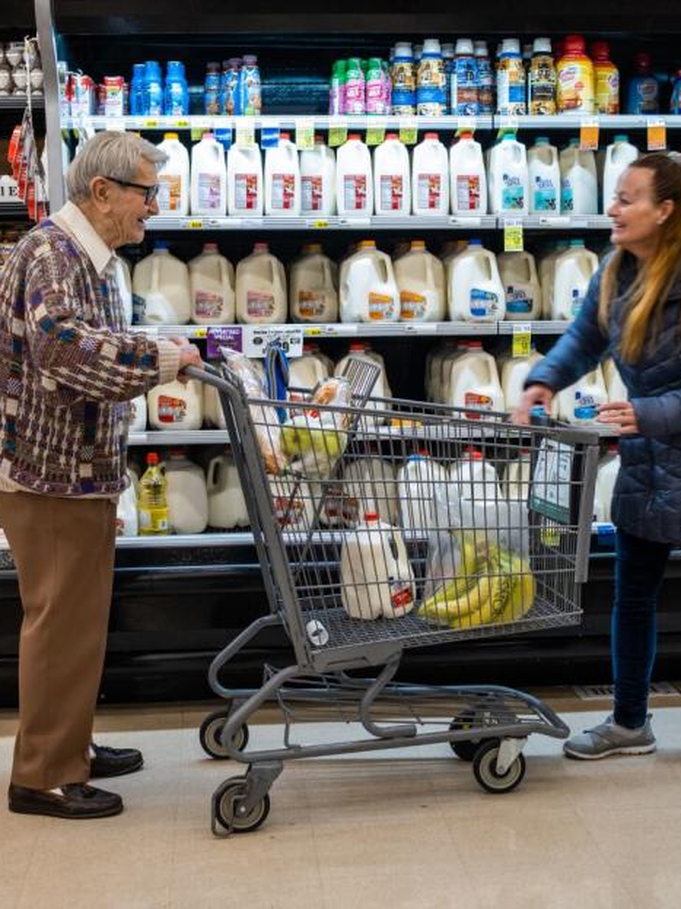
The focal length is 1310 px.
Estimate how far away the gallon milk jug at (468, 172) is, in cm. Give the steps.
Edge pixels: (464, 130), (469, 216)
Physical size ≈ 28.3 cm
Apparent size = √((469 - 464)² + (216 - 130)²) = 86 px
Distance from the camera = focal length × physical size / apparent size = 1310 × 28.3 / 86 = 431.1 cm
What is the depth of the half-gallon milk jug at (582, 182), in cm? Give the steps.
Edge pixels: (576, 139), (578, 215)
Physical size ≈ 25.6 cm
Apparent size = √((578 - 576)² + (215 - 139)²) = 76 px
Distance from the camera = focal length × physical size / apparent size = 1310 × 25.6 / 76 = 441.3 cm
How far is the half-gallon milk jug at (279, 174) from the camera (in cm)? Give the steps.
Edge pixels: (281, 132), (281, 216)
Physical size ≈ 27.2 cm
Apparent size = 216 - 132 = 84 px
Distance from the camera = focal length × physical size / apparent size = 1310 × 27.2 / 84 = 424.2 cm
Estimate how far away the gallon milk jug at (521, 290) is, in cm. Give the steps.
Edge pixels: (515, 251), (525, 320)
Physical size ≈ 23.5 cm
Apparent size = √((525 - 515)² + (320 - 251)²) = 70 px
Distance from the camera = focal length × physical size / apparent size = 1310 × 23.5 / 70 = 439.8 cm
